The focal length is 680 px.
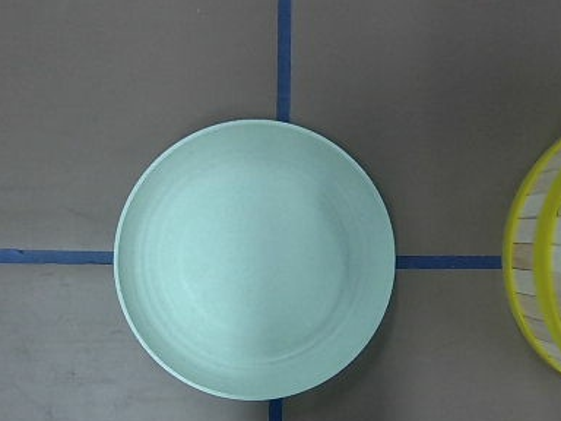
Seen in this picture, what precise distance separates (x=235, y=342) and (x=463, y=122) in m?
0.237

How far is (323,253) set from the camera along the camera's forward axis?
506mm

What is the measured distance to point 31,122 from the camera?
19.42 inches

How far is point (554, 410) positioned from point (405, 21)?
31.7cm

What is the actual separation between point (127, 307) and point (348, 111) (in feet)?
0.710

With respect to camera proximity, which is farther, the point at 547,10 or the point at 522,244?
the point at 547,10

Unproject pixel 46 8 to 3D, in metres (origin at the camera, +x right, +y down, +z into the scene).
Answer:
(-0.170, -0.147, 0.496)

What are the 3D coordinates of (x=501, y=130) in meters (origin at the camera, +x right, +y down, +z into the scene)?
(0.166, -0.059, 0.522)

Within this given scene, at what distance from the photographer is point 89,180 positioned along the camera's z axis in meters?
0.495

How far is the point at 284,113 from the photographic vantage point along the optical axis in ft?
1.668

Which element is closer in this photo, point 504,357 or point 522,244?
point 522,244

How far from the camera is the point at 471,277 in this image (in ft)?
1.698

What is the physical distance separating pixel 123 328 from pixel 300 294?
135 millimetres

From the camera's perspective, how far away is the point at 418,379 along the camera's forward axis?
1.682ft

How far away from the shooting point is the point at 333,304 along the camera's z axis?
505mm

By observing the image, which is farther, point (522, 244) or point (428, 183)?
point (428, 183)

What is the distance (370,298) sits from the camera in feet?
1.615

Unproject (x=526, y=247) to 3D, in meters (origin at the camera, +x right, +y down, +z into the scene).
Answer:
(0.170, 0.026, 0.476)

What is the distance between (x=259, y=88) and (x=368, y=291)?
170mm

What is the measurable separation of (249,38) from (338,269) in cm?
18.3

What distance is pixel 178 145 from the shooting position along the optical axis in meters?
0.476
